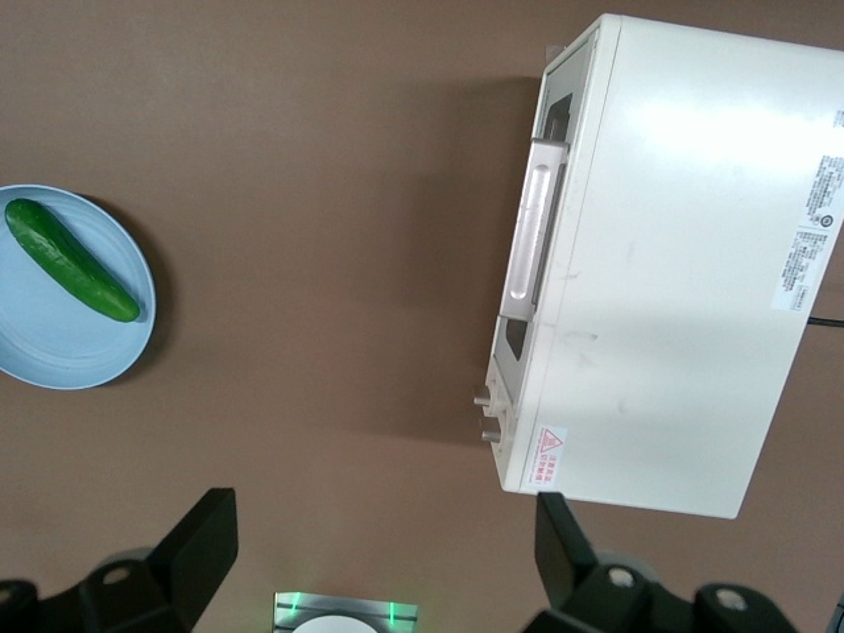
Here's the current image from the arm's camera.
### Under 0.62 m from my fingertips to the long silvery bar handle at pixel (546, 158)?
yes

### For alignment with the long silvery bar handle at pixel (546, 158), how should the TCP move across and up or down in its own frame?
0.093 m to the right, 0.139 m up

